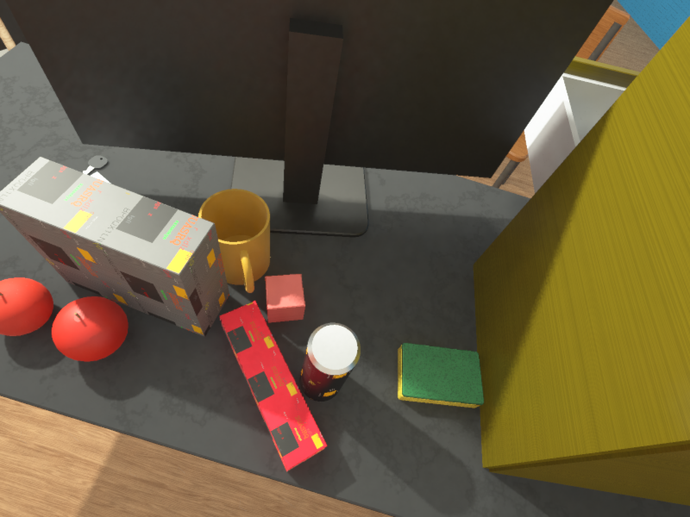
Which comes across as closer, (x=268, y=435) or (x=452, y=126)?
(x=268, y=435)

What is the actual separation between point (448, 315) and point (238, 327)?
29.8cm

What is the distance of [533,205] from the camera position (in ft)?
1.572

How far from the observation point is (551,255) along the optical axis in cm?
42.1

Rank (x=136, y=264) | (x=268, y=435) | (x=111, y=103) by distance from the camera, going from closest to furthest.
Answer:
(x=136, y=264), (x=268, y=435), (x=111, y=103)

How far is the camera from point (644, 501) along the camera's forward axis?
0.485 metres

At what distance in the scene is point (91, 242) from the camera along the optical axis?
1.209 ft

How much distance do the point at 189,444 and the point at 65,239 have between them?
0.831ft

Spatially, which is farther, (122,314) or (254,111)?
(254,111)

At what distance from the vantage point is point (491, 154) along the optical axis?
0.587 meters

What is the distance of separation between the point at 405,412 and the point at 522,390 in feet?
0.471

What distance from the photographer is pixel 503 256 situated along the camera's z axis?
1.743 ft

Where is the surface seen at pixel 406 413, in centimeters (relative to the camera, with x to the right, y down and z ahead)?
(7.8, 19.5, 49.4)

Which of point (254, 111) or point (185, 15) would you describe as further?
point (254, 111)

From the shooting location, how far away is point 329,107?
472 millimetres

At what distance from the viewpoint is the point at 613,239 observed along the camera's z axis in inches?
13.21

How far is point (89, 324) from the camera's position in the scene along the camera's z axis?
0.424 meters

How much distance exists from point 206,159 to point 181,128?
0.131 metres

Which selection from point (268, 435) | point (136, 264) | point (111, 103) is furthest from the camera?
point (111, 103)

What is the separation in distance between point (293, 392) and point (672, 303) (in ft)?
1.170

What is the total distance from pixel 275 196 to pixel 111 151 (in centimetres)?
27.5

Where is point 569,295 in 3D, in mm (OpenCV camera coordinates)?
(216, 35, 378)

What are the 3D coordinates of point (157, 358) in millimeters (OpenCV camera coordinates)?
(-229, 123, 481)
